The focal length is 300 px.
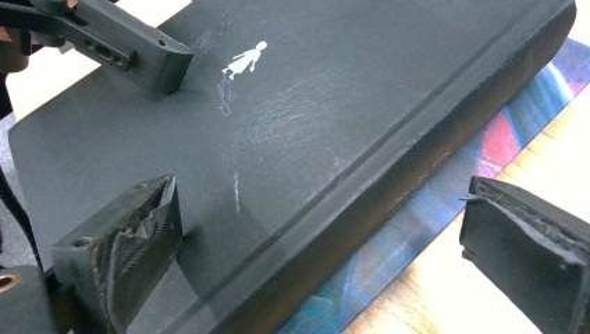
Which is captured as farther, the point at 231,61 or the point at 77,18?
the point at 231,61

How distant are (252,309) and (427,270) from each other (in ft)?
0.323

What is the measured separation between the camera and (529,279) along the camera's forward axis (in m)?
0.065

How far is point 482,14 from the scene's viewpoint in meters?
0.113

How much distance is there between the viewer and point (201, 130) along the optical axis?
0.119 metres

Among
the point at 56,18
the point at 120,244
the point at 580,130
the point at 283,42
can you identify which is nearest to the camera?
the point at 120,244

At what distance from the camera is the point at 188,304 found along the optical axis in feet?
0.255

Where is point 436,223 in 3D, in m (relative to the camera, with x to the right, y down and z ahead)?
(0.058, 0.022, 0.121)

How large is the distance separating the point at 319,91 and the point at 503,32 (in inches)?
2.71

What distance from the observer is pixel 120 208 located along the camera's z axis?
0.065 m

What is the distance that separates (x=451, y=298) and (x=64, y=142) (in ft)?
0.620

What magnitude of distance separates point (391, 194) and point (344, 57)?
57 millimetres

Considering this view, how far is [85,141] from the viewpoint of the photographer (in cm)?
13.4

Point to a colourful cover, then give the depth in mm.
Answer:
(451,188), 127 mm

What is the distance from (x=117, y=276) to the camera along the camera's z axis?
0.185 feet

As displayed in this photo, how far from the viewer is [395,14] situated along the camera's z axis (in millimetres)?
123

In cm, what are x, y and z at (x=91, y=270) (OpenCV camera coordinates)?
(-3.5, 1.8, 5.2)

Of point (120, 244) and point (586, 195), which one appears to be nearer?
point (120, 244)
